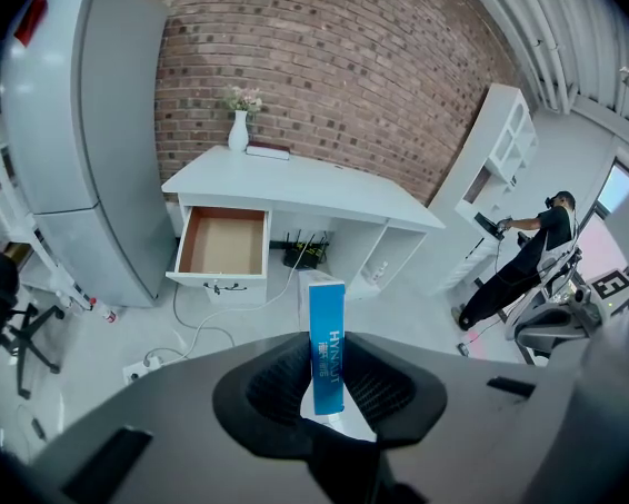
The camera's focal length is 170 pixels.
Distance of the surface at (363, 290) relative to the surface at (218, 342) in millimeters? 1032 mm.
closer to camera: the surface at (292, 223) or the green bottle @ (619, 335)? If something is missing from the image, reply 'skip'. skip
How far does the surface at (385, 155) lie from the point of view of this shot in millimeters? 1118 mm.
Give the pixel coordinates of any drawer. If something is missing from the image, reply 'skip'. (223, 243)
